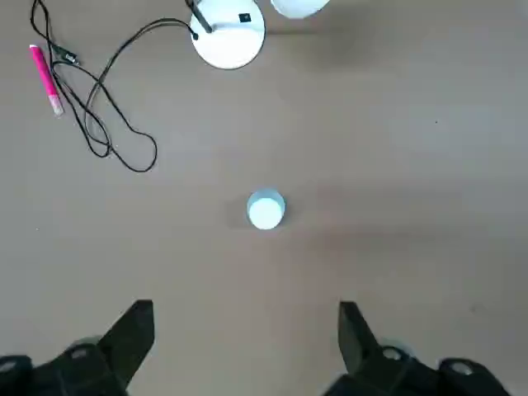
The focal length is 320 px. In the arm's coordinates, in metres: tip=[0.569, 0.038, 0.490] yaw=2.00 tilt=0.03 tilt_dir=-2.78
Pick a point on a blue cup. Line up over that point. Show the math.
Blue cup: at (265, 209)
Spot straight below the gripper: (264, 209)
Error right in the image ≈ 0.002 m
Error up in the image ≈ 0.000 m
Image right, in the arm's axes = (cos(yaw), sin(yaw)) = (cos(2.00), sin(2.00)) = (-0.416, 0.909)
Image up, in the arm's axes = (-sin(yaw), cos(yaw)) = (-0.909, -0.416)
Move = error right × image right + error up × image up = 0.002 × (-0.416, 0.909) + 0.000 × (-0.909, -0.416) = (-0.001, 0.002) m
Target = tip + move = (0.569, 0.038) + (-0.001, 0.002) = (0.568, 0.040) m
Length of the move = √((-0.001)² + 0.002²) = 0.002 m
Lined up already (within 0.02 m)? 0.002 < 0.02, so yes
